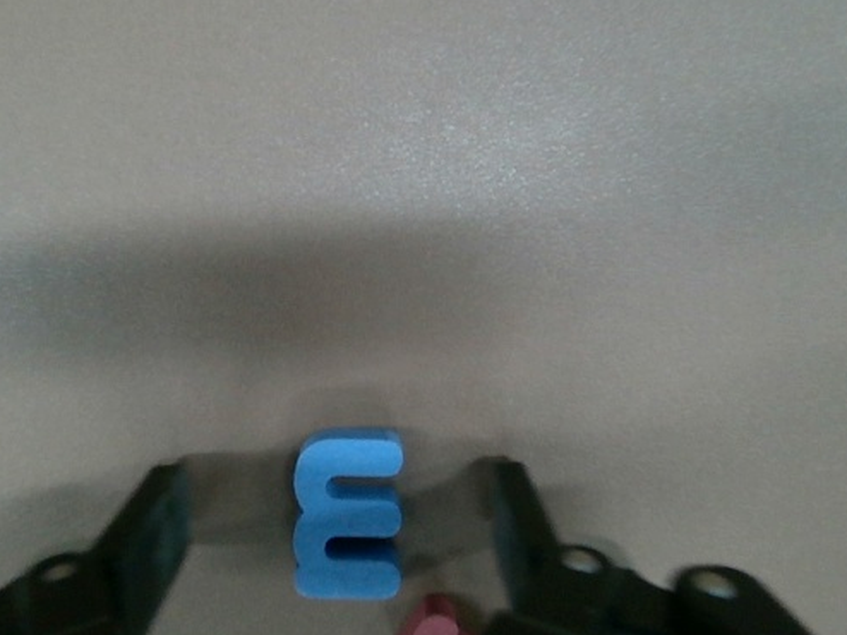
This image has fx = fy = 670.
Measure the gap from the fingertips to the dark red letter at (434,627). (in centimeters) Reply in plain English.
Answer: The dark red letter at (434,627) is 3.8 centimeters away.
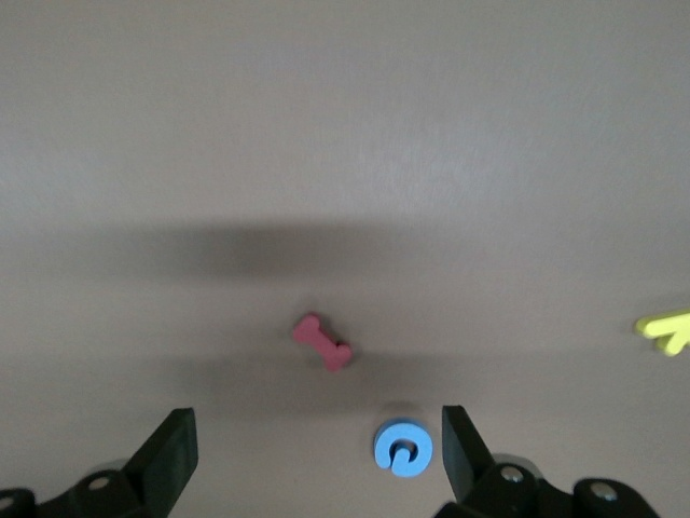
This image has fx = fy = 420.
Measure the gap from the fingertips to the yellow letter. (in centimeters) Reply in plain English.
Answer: The yellow letter is 19.2 centimeters away.
